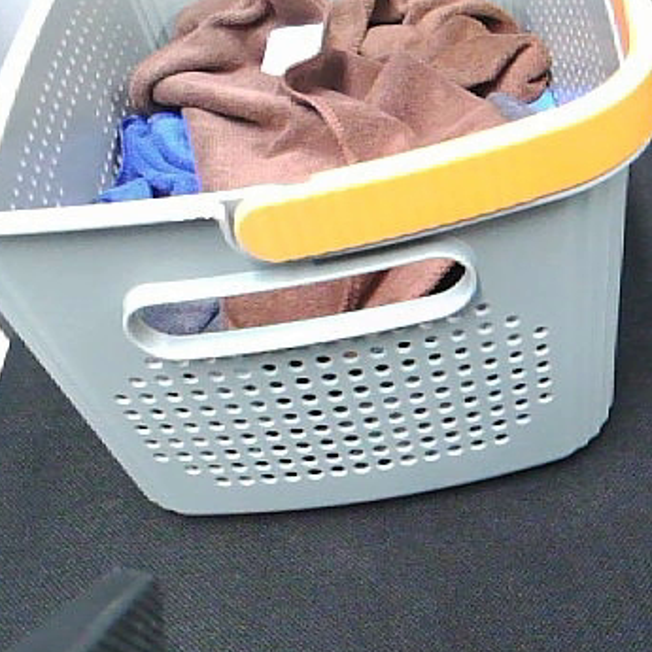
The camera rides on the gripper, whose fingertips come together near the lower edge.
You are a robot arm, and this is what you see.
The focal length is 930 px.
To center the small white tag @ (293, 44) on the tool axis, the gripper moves 61 millimetres left and 68 millimetres up.
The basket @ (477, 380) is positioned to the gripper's right.
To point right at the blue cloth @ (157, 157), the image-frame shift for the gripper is up.
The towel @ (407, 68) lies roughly 445 millimetres from the fingertips.
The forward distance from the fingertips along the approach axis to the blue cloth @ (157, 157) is 409 millimetres.
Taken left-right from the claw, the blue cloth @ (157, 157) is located 134 millimetres left.
